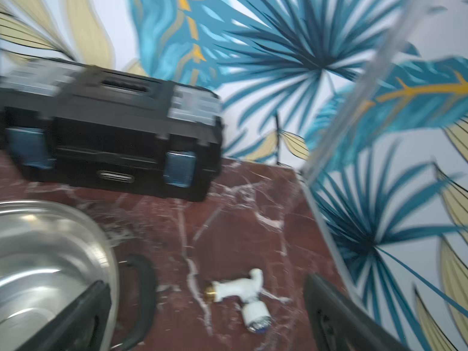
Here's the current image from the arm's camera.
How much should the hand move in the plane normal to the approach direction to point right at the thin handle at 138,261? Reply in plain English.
To line the gripper up with the thin handle at 138,261 in its own frame, it should move 8.2 cm to the left and 11.0 cm down.
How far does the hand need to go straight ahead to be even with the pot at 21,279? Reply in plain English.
Looking down the gripper's axis, the fingertips are behind the pot by 13.4 cm.
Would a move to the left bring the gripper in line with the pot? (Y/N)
Y
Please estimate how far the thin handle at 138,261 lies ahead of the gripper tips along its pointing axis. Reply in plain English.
Along where the gripper points, the separation between its tips and the thin handle at 138,261 is 10.6 cm.
